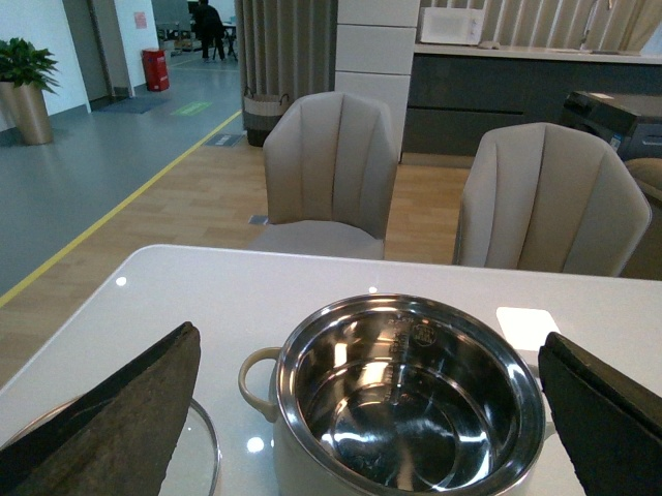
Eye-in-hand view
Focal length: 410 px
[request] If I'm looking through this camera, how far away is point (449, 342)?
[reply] 17.3 in from the camera.
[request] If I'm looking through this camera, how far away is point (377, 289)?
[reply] 28.8 in from the camera.
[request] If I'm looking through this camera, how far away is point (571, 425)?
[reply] 3.5 in from the camera.
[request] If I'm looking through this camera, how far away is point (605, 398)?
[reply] 3.1 in from the camera.
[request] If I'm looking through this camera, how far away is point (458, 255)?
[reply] 45.1 in from the camera.
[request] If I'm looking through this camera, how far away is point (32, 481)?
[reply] 2.2 in from the camera.
